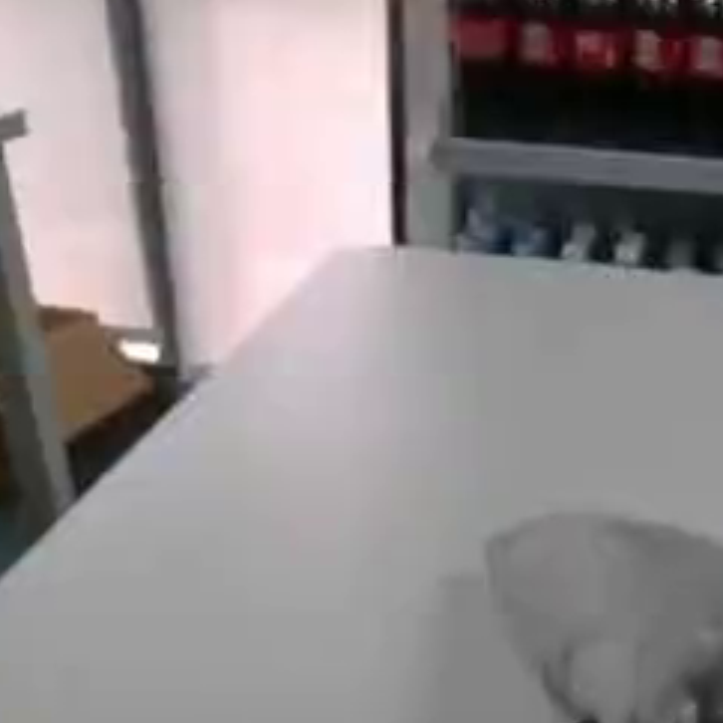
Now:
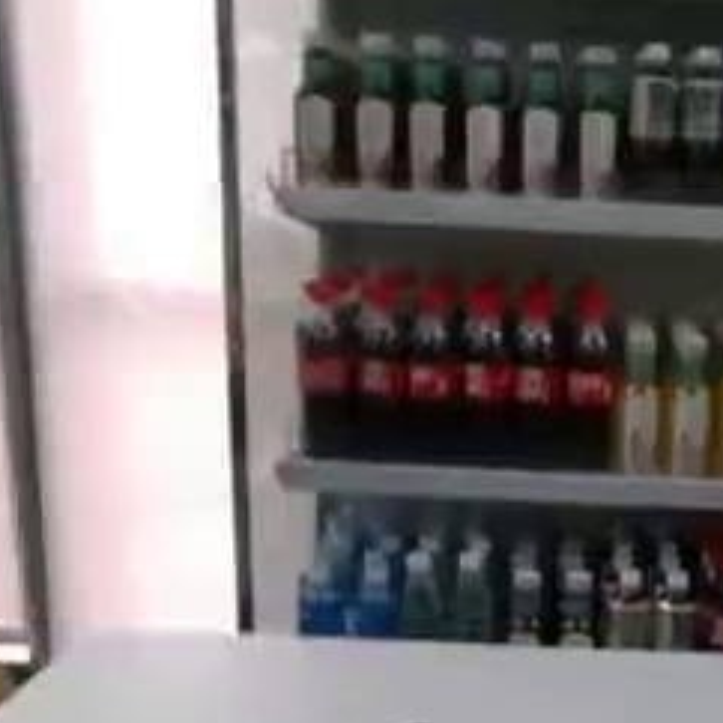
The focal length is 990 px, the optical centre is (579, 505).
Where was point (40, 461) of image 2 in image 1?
[158, 151]
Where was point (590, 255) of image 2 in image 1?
out of view
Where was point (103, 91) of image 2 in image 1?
out of view
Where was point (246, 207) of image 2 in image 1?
out of view
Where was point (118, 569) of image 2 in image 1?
[240, 269]
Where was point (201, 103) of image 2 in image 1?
out of view
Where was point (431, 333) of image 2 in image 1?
out of view
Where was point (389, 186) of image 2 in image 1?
out of view
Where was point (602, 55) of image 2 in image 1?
out of view
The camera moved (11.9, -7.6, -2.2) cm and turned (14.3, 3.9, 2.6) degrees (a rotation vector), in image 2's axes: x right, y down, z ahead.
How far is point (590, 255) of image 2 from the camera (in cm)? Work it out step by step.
Same point in image 1: out of view, so can't triangulate
Depth ≈ 161.7 cm
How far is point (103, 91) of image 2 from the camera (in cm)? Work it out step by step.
Same point in image 1: out of view, so can't triangulate
Depth ≈ 182.5 cm
